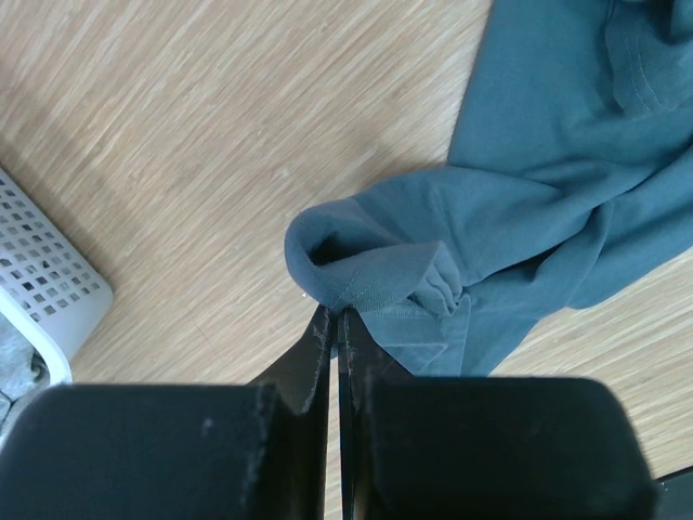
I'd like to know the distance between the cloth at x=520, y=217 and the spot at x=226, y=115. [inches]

8.2

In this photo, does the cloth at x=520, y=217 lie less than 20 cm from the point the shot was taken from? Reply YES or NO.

NO

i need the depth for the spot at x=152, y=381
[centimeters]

40.4

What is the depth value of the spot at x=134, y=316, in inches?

14.9

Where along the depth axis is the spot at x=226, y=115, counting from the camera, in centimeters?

29.8

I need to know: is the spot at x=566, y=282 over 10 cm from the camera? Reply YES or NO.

YES

